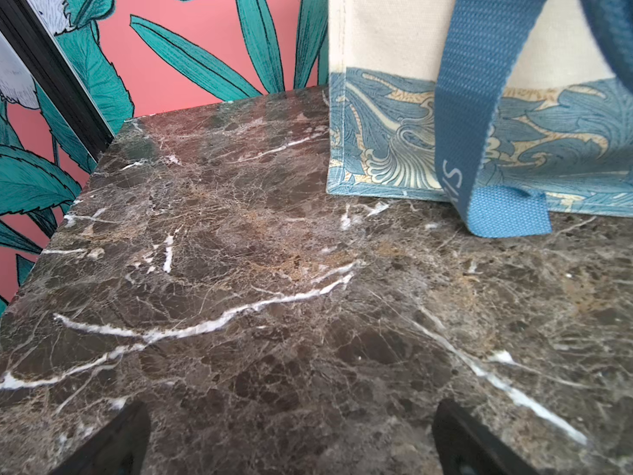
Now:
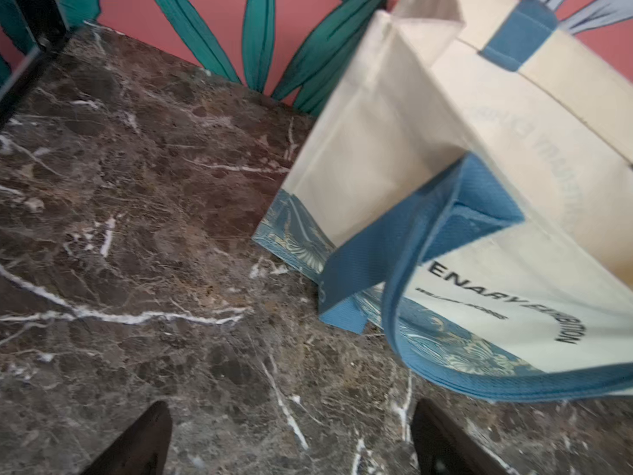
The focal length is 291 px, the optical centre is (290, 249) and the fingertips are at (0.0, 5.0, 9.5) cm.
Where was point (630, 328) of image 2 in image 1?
out of view
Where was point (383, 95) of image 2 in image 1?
out of view
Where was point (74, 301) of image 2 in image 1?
[143, 327]
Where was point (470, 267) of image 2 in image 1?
out of view
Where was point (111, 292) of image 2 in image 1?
[182, 304]
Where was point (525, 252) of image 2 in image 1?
out of view
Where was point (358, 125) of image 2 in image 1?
out of view
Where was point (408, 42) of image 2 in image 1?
out of view
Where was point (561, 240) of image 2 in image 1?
out of view
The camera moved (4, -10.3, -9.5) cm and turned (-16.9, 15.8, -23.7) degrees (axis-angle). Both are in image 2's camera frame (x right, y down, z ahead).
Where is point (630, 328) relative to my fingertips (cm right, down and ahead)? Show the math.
In image 1: out of view, so can't triangulate
Depth by eye: about 17.9 cm
Right of the camera: about 21.0 cm
Down from the camera: about 4.6 cm
Offset = (right, down, depth) - fingertips = (21.0, 4.6, 17.9) - (0.0, 5.0, 9.5) = (21.0, -0.4, 8.4) cm
If I closed now, would that point be between the fingertips? no
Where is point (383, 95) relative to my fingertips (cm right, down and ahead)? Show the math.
In image 1: out of view, so can't triangulate
Depth by eye: about 14.8 cm
Right of the camera: about 4.7 cm
Down from the camera: about -7.4 cm
Offset = (right, down, depth) - fingertips = (4.7, -7.4, 14.8) - (0.0, 5.0, 9.5) = (4.7, -12.4, 5.3) cm
If I closed now, would that point be between the fingertips? no
